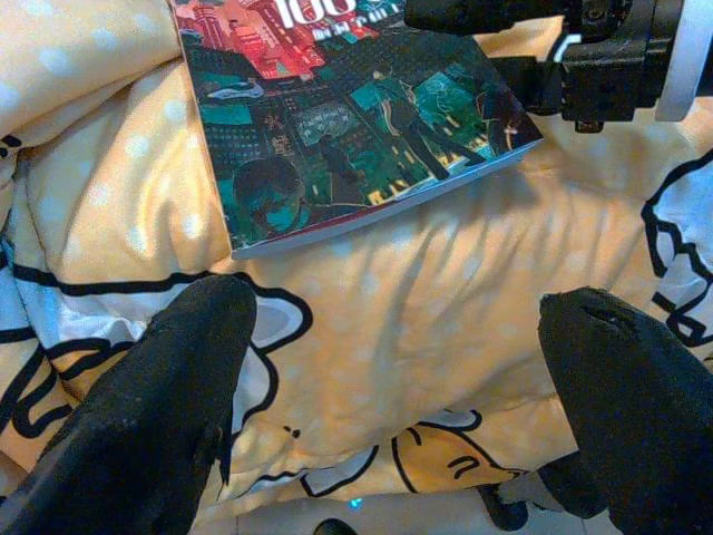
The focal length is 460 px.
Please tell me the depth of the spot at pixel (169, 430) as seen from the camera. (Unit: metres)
Around 0.063 m
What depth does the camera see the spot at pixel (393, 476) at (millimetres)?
Around 483 mm
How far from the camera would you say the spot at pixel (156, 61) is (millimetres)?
Around 225 mm
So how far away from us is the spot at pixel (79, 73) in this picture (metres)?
Around 0.192 m
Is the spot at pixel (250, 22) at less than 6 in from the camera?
No
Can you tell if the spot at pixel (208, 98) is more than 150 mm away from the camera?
Yes
